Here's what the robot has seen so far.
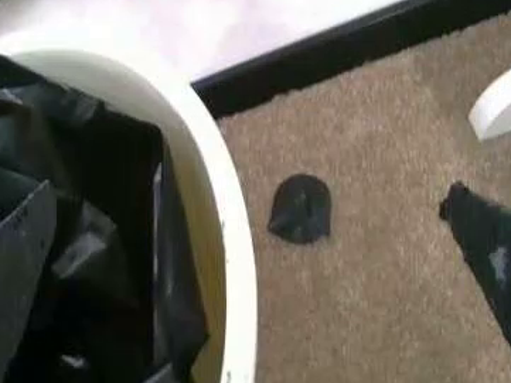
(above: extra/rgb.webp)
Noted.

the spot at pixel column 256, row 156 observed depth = 52 cm.
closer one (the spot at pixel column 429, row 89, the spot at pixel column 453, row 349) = The spot at pixel column 453, row 349.
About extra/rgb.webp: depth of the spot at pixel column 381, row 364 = 41 cm.
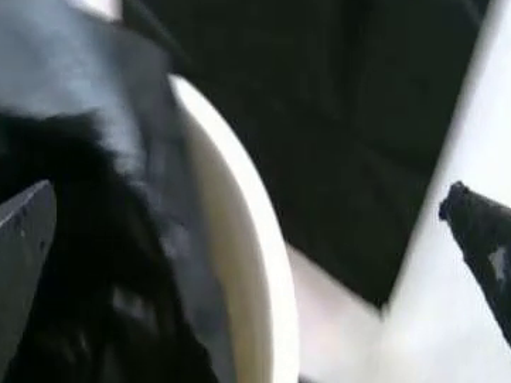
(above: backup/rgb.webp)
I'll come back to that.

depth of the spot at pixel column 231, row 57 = 42 cm.
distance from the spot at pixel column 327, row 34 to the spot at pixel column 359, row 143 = 8 cm.
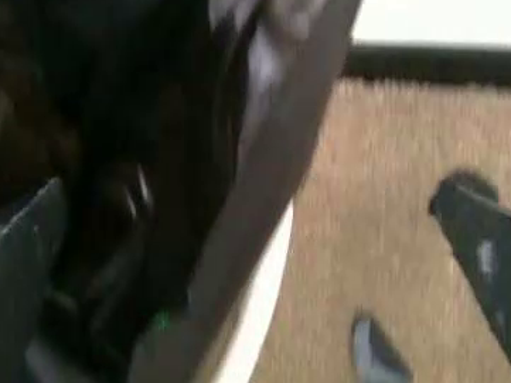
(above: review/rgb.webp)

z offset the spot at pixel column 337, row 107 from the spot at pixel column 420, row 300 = 10 cm.
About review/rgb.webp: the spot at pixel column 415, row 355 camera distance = 48 cm.
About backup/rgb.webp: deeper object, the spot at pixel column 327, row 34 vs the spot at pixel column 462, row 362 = The spot at pixel column 462, row 362.
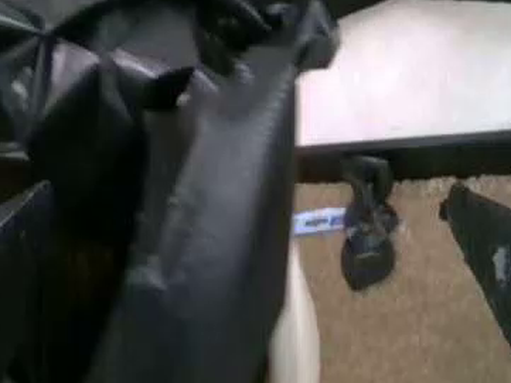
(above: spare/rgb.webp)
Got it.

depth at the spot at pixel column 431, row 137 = 56 cm.
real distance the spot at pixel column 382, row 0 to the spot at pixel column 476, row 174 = 22 cm.
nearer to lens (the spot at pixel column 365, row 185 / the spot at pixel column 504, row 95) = The spot at pixel column 504, row 95.
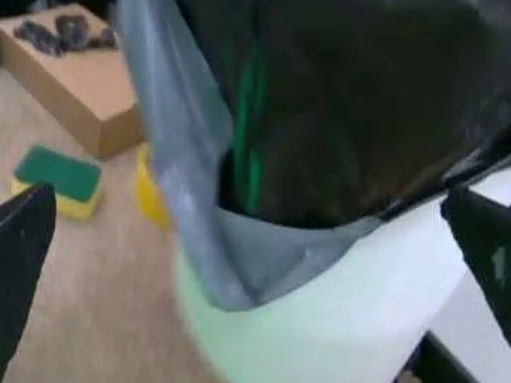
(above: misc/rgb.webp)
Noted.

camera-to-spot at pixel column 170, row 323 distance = 55 cm.
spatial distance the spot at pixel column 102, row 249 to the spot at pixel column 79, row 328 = 11 cm.
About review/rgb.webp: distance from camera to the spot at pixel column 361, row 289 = 52 cm.
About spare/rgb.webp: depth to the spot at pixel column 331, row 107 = 58 cm.
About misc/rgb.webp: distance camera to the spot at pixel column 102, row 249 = 60 cm.
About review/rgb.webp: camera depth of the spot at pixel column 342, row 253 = 54 cm.
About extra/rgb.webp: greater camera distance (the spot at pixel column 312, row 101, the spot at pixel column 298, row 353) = The spot at pixel column 312, row 101.
